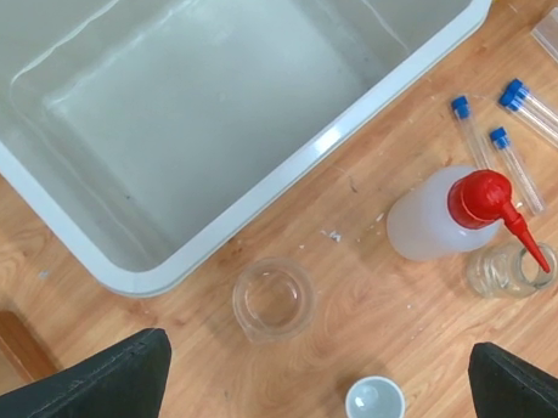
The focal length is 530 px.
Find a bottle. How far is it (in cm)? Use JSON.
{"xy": [447, 214], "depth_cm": 33.3}
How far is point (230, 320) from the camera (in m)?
0.42
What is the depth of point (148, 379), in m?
0.13
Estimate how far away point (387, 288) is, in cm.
44.1
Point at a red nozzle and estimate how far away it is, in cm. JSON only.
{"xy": [479, 201], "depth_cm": 30.3}
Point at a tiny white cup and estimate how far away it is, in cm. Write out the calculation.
Pixel: (376, 402)
Opposite edges: (345, 405), (405, 405)
Span in the image = 405 − 345 = 60 px
Physical span ≈ 4.5 cm
Depth = focal length × physical span ÷ span in the image = 530 × 4.5 ÷ 60 = 39.8 cm
